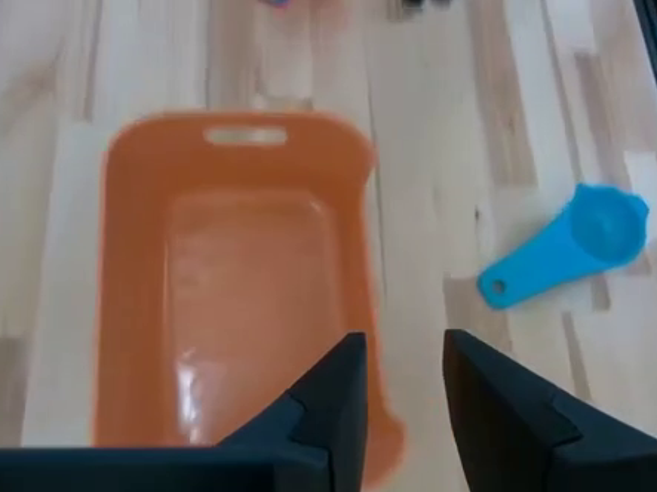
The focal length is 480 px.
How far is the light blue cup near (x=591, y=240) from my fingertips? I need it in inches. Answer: 11.6
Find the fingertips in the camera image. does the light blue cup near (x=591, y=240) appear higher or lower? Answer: higher
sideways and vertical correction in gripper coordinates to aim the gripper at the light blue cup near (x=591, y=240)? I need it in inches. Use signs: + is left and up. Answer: [-6.3, -1.8]
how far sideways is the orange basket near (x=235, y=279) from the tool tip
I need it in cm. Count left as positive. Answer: 9.3
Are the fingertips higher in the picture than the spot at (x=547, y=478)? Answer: yes
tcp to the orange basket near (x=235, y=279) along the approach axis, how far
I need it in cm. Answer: 19.6
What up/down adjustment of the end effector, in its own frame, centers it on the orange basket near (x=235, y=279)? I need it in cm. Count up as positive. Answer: -5.9
